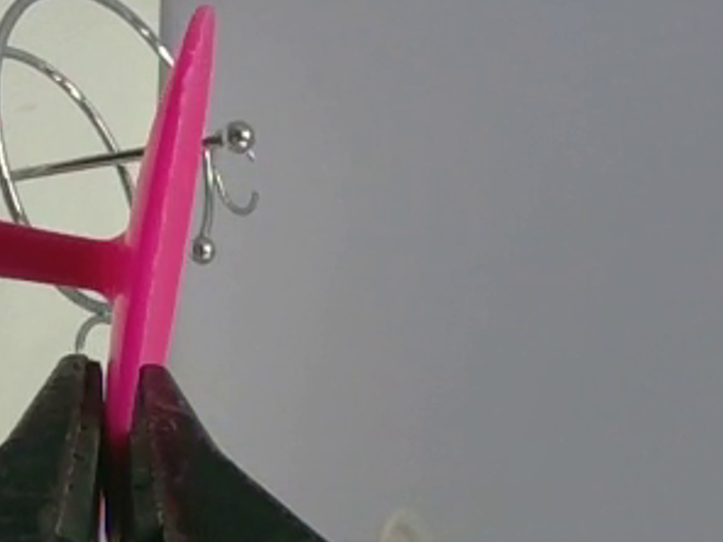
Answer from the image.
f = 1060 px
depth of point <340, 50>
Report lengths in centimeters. 93.0 centimeters
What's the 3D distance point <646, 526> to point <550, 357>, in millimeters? 129 millimeters
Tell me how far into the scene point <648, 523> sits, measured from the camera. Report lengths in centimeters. 76.9 centimeters
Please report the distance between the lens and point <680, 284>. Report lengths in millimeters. 791 millimeters
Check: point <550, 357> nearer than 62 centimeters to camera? Nope
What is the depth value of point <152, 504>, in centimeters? 9.0 centimeters
